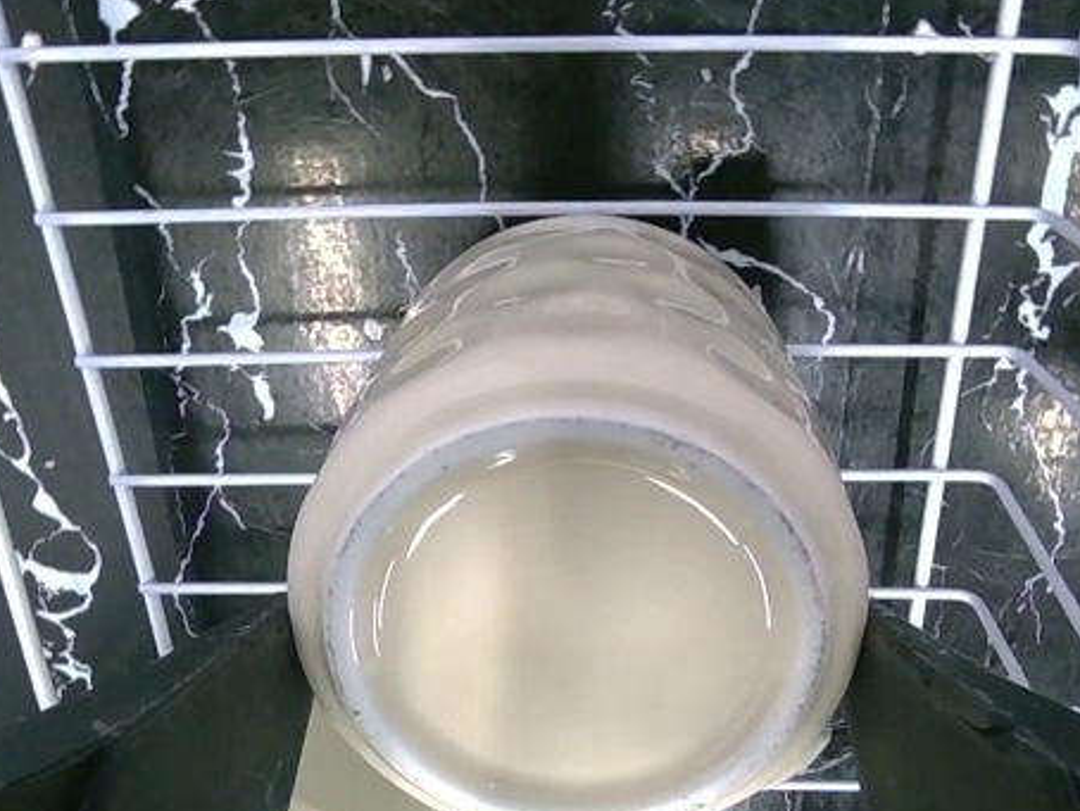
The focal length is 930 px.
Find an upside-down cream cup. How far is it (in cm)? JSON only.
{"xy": [581, 605], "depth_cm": 13.0}
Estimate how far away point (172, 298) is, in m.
0.215
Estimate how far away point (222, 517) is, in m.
0.238
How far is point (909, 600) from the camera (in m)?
0.245
